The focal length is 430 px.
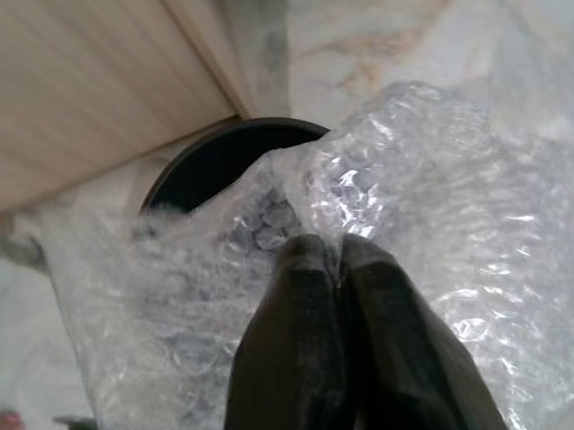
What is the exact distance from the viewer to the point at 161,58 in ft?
1.762

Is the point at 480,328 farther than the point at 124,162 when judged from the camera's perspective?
No

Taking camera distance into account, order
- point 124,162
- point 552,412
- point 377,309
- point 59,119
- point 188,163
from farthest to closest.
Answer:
point 124,162
point 59,119
point 188,163
point 552,412
point 377,309

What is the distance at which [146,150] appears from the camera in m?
0.749

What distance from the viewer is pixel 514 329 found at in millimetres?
112

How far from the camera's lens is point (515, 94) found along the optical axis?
0.699 meters

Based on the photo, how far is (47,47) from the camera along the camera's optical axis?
0.471 m

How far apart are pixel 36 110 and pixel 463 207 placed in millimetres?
592

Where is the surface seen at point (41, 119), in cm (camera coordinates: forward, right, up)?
(57.2, -33.5, 13.0)

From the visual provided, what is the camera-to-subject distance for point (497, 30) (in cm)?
74.9

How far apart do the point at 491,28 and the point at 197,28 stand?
20.85 inches

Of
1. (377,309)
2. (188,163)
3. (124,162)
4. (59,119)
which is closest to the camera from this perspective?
(377,309)

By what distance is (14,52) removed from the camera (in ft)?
1.527

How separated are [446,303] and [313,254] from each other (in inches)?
2.21

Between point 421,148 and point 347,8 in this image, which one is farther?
point 347,8

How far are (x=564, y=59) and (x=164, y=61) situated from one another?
0.616 metres

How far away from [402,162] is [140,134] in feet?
2.108

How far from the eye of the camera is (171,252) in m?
0.128

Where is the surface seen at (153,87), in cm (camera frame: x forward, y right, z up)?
(58.1, -18.3, 17.3)

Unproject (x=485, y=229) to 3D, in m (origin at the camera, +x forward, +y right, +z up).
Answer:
(0.121, 0.055, -0.004)

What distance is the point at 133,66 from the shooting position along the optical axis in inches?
21.12

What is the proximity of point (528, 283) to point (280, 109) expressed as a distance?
73.5 centimetres
